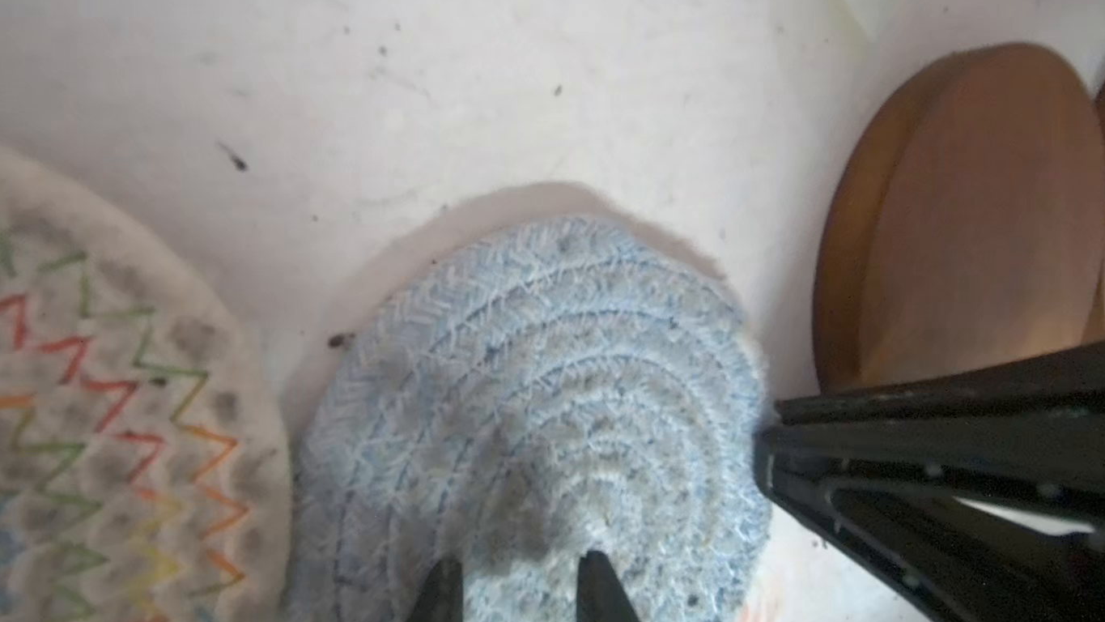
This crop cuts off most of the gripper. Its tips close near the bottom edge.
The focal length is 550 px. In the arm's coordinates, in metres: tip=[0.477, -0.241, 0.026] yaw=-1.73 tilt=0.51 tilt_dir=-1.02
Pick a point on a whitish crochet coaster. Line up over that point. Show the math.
Whitish crochet coaster: at (540, 411)
Spot straight below the gripper: (507, 574)
Offset right in the picture ≈ 0.006 m
Offset up in the picture ≈ 0.028 m
Picture right, in the arm's axes = (cos(yaw), sin(yaw)) = (cos(-1.73), sin(-1.73)) = (-0.159, -0.987)
Picture up, in the arm's axes = (-sin(yaw), cos(yaw)) = (0.987, -0.159)
Move = offset right · picture right + offset up · picture up = 0.006 · (-0.159, -0.987) + 0.028 · (0.987, -0.159) = (0.027, -0.010) m
New position = tip + move = (0.477, -0.241) + (0.027, -0.010) = (0.504, -0.251) m
Distance to move = √(0.027² + (-0.010)²) = 0.029 m
Lined up already (within 0.02 m)? 0.029 ≥ 0.02, so no
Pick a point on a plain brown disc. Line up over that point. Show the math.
Plain brown disc: at (961, 249)
Spot straight below the gripper: (507, 574)
Offset right in the picture ≈ 0.118 m
Offset up in the picture ≈ 0.051 m
Picture right, in the arm's axes = (cos(yaw), sin(yaw)) = (cos(-1.73), sin(-1.73)) = (-0.159, -0.987)
Picture up, in the arm's axes = (-sin(yaw), cos(yaw)) = (0.987, -0.159)
Move = offset right · picture right + offset up · picture up = 0.118 · (-0.159, -0.987) + 0.051 · (0.987, -0.159) = (0.032, -0.125) m
New position = tip + move = (0.477, -0.241) + (0.032, -0.125) = (0.509, -0.366) m
Distance to move = √(0.032² + (-0.125)²) = 0.129 m
Lined up already (within 0.02 m)? 0.129 ≥ 0.02, so no
